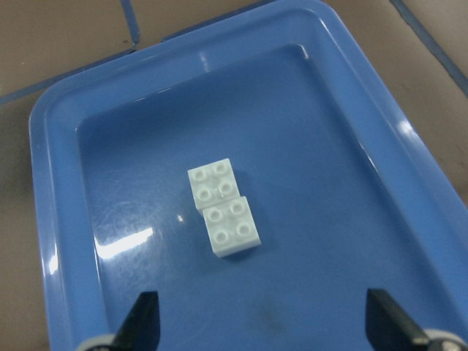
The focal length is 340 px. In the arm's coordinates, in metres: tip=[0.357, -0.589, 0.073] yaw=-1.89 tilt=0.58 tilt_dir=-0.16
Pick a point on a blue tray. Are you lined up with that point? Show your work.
Blue tray: pixel (270, 88)
Where the gripper would land: (266, 310)
Offset right in the image: about 0.014 m
Offset up in the image: about 0.176 m
Image right, in the arm's axes = (cos(yaw), sin(yaw)) = (cos(-1.89), sin(-1.89)) = (-0.314, -0.949)
Image up, in the arm's axes = (-sin(yaw), cos(yaw)) = (0.949, -0.314)
Move = offset right * image right + offset up * image up = 0.014 * (-0.314, -0.949) + 0.176 * (0.949, -0.314) = (0.163, -0.069) m
Target = tip + move = (0.357, -0.589) + (0.163, -0.069) = (0.520, -0.658) m
Length of the move = sqrt(0.163^2 + (-0.069)^2) = 0.177 m
Lined up (within 0.02 m)? 0.177 >= 0.02, so no
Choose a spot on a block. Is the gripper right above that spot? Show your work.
Block: pixel (232, 234)
Where the gripper would land: (266, 310)
Offset right in the image: about -0.018 m
Offset up in the image: about 0.046 m
Image right, in the arm's axes = (cos(yaw), sin(yaw)) = (cos(-1.89), sin(-1.89)) = (-0.314, -0.949)
Image up, in the arm's axes = (-sin(yaw), cos(yaw)) = (0.949, -0.314)
Move = offset right * image right + offset up * image up = -0.018 * (-0.314, -0.949) + 0.046 * (0.949, -0.314) = (0.049, 0.003) m
Target = tip + move = (0.357, -0.589) + (0.049, 0.003) = (0.406, -0.586) m
Length of the move = sqrt(0.049^2 + 0.003^2) = 0.049 m
Lined up (within 0.02 m)? 0.049 >= 0.02, so no
